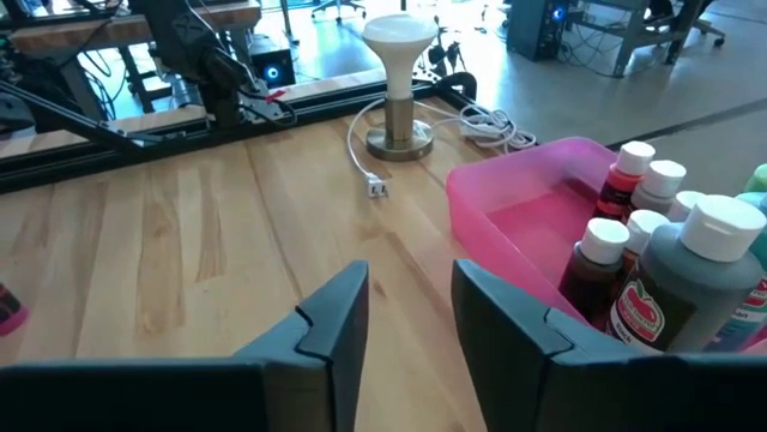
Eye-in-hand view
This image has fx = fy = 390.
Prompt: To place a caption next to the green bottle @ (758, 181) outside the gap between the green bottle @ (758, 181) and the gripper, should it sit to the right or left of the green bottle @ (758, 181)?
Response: right

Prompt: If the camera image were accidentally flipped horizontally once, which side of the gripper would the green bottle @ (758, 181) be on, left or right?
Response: left

